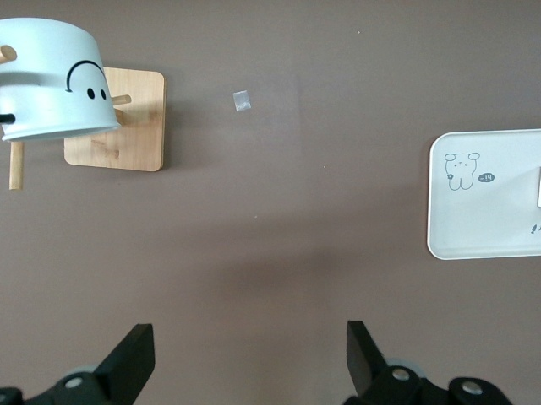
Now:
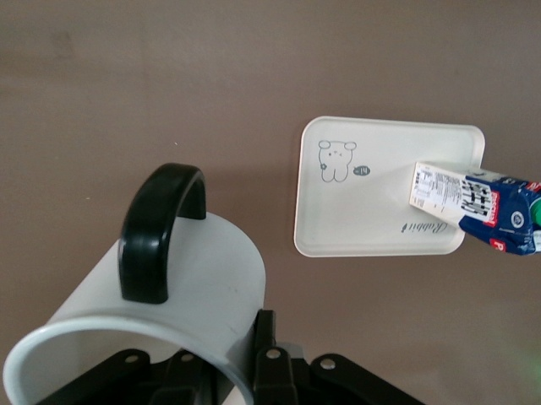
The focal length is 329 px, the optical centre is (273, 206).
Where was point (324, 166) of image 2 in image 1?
[450, 176]
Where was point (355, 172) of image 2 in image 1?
[480, 179]
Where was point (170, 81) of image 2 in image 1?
[320, 118]
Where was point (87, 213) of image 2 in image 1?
[255, 229]
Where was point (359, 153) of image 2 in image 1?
[483, 161]
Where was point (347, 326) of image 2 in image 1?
[483, 330]
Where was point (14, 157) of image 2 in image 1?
[205, 187]
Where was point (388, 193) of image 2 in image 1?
[514, 197]
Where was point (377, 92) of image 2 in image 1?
[495, 107]
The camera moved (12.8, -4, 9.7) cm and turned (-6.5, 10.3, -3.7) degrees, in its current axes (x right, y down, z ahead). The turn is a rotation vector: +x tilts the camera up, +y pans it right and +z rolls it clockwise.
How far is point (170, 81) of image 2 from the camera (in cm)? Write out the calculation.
Match in image 1: (320, 118)
Lens distortion: small
Without the rotation = (320, 118) rotated by (6.5, -10.3, 3.7) degrees = (268, 79)
Disparity in x = 268 − 170 = 98 px
Pixels from centre = 268 − 273 = -5 px
Depth = (focal length × move right − pixels from centre × move ahead) / disparity = (329 × 12.8 − (-5) × 9.7) / 98 = (4211.2 − (-48.5)) / 98 = 4259.7 / 98 = 43.5 cm
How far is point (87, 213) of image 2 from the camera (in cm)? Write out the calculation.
Match in image 1: (255, 229)
Lens distortion: small
Without the rotation = (255, 229) rotated by (6.5, -10.3, 3.7) degrees = (194, 188)
Disparity in x = 194 − 87 = 107 px
Pixels from centre = 194 − 273 = -79 px
Depth = (focal length × move right − pixels from centre × move ahead) / disparity = (329 × 12.8 − (-79) × 9.7) / 107 = (4211.2 − (-766.3)) / 107 = 4977.5 / 107 = 46.5 cm
